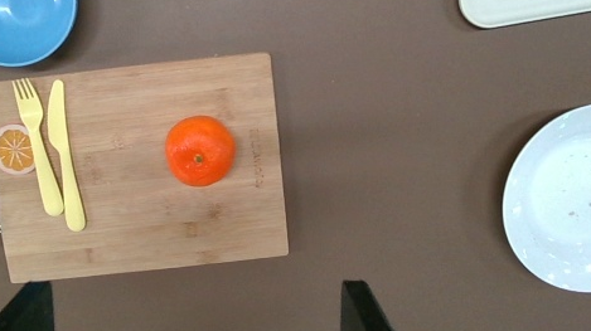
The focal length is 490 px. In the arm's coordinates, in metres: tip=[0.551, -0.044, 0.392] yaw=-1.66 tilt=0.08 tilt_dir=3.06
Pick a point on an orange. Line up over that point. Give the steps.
Orange: at (198, 146)
Where the gripper would land: (219, 105)
Error right in the image ≈ -0.021 m
Error up in the image ≈ -0.033 m
Image right, in the arm's axes = (cos(yaw), sin(yaw)) = (cos(-1.66), sin(-1.66)) = (-0.089, -0.996)
Image up, in the arm's axes = (-sin(yaw), cos(yaw)) = (0.996, -0.089)
Move = error right · image right + error up · image up = -0.021 · (-0.089, -0.996) + (-0.033) · (0.996, -0.089) = (-0.031, 0.024) m
Target = tip + move = (0.551, -0.044) + (-0.031, 0.024) = (0.520, -0.020) m
Distance to move = √((-0.031)² + 0.024²) = 0.039 m
Lined up to begin with (within 0.02 m)? 0.039 ≥ 0.02, so no
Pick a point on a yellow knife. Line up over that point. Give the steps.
Yellow knife: at (56, 115)
Where the gripper would land: (219, 105)
Error right in the image ≈ -0.181 m
Error up in the image ≈ -0.006 m
Image right, in the arm's axes = (cos(yaw), sin(yaw)) = (cos(-1.66), sin(-1.66)) = (-0.089, -0.996)
Image up, in the arm's axes = (-sin(yaw), cos(yaw)) = (0.996, -0.089)
Move = error right · image right + error up · image up = -0.181 · (-0.089, -0.996) + (-0.006) · (0.996, -0.089) = (0.010, 0.181) m
Target = tip + move = (0.551, -0.044) + (0.010, 0.181) = (0.561, 0.137) m
Distance to move = √(0.010² + 0.181²) = 0.181 m
Lined up to begin with (within 0.02 m)? 0.181 ≥ 0.02, so no
